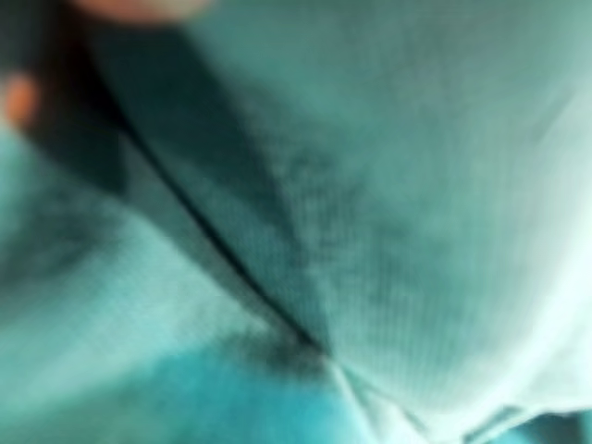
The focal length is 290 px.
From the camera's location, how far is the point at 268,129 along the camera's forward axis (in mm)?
64

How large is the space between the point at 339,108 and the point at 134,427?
8.1cm

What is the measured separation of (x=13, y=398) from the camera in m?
0.069

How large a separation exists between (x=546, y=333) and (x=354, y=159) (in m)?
0.074

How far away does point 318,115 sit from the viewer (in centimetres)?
6.2

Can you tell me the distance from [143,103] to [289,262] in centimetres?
5.2

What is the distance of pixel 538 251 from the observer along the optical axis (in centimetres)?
6.7

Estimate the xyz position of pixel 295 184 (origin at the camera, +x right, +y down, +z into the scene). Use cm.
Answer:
(-0.2, -1.2, 6.6)

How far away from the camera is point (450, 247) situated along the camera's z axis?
0.068 meters

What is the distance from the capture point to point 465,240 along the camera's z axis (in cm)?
6.8

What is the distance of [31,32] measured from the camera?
0.212 ft

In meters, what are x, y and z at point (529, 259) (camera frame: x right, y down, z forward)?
(0.053, 0.005, 0.068)

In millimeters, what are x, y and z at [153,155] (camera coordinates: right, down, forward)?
(-39, -21, 76)

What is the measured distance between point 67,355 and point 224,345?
49 mm

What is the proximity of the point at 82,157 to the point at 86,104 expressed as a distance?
1.4cm

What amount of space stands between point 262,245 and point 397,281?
3.5 centimetres

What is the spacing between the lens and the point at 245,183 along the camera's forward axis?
7.0 centimetres

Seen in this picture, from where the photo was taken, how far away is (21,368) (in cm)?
7.2
